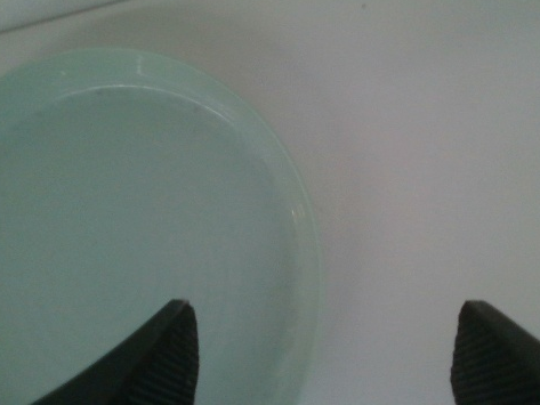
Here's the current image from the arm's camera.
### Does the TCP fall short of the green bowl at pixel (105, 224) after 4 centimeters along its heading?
yes

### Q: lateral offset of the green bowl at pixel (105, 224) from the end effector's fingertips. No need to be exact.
9 centimeters left or so.

